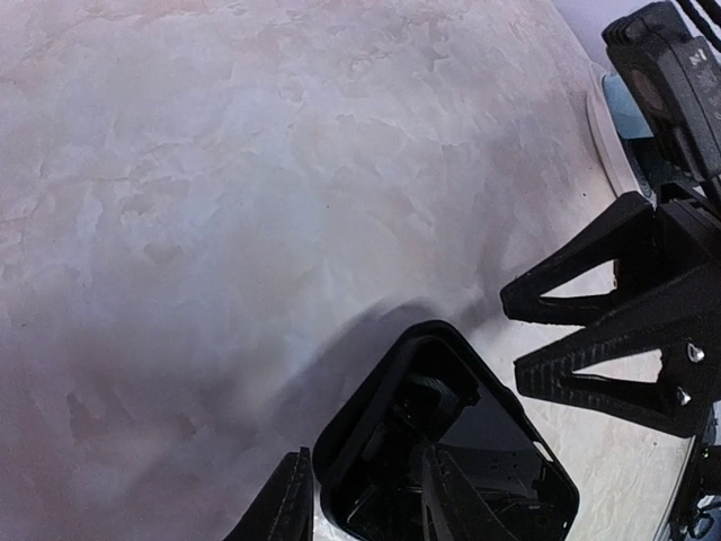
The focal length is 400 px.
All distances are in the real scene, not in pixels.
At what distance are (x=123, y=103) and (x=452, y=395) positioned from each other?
16.0 cm

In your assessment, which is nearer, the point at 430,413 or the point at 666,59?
the point at 666,59

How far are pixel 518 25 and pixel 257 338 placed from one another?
335 mm

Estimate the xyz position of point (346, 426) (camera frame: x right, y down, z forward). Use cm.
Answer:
(-0.5, 5.1, 12.4)

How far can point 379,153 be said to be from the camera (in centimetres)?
16.5

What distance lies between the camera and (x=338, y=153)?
6.06 inches

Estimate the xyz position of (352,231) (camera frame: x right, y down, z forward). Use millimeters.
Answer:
(-4, -15, 149)

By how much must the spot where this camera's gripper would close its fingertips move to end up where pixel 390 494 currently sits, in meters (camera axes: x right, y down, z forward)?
(0.008, 0.022, 0.022)

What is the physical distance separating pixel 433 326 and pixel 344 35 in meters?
0.144

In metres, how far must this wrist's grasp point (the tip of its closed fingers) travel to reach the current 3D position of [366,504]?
0.029

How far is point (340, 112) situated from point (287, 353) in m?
0.101

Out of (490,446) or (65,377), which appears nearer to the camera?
(65,377)

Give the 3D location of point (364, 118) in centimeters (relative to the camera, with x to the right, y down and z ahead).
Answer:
(0.1, -6.6, 16.5)

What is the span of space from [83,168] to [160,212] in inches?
1.23

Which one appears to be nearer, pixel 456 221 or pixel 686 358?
pixel 686 358

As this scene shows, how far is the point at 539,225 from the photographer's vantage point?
0.703 feet

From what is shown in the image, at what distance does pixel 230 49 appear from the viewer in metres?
0.139

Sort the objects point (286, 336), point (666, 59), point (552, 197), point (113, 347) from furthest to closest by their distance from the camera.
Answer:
point (552, 197)
point (286, 336)
point (113, 347)
point (666, 59)

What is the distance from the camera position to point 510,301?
0.157 m

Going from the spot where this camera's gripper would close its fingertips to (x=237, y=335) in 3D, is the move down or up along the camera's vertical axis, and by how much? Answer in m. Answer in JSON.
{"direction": "up", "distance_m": 0.031}

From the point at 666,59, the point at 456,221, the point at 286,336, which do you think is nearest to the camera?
the point at 666,59

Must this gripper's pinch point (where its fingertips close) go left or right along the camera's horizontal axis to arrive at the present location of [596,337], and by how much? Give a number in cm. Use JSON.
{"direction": "right", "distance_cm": 7.5}

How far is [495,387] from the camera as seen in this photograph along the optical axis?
15.2cm

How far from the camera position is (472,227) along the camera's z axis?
0.183 m

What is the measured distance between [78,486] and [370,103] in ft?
0.605

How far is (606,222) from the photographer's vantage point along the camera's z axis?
0.143 m

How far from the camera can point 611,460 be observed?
0.212 metres
